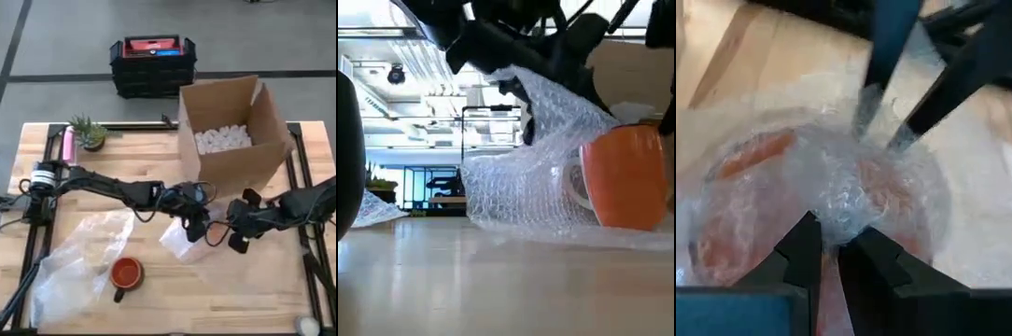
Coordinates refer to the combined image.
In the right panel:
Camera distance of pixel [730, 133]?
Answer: 239 mm
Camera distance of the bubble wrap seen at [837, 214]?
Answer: 96 mm
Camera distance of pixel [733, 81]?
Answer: 271 mm
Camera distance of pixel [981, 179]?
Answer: 326 mm
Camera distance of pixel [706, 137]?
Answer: 228 mm
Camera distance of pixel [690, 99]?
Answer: 242 mm
